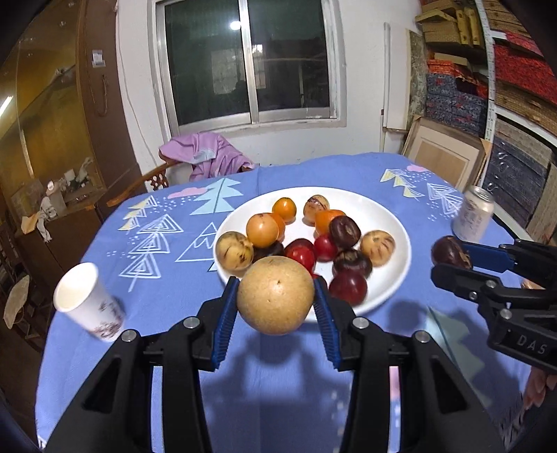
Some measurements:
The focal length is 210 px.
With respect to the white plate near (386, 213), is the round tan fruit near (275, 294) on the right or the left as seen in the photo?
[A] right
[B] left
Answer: [B] left
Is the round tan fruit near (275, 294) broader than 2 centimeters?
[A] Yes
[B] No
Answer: [A] Yes
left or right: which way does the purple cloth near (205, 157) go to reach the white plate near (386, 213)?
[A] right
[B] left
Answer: [A] right
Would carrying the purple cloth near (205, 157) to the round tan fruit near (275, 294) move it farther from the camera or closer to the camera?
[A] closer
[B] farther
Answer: [A] closer
